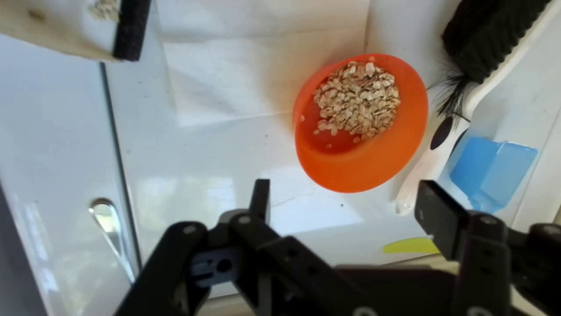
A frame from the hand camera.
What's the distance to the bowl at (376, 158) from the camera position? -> 0.318 meters
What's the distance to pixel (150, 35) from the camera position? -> 0.240 meters
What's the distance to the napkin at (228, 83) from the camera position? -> 0.270 meters
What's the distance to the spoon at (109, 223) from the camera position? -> 0.293 meters
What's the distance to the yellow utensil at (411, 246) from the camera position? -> 0.419 meters
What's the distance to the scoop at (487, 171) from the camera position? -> 0.346 meters
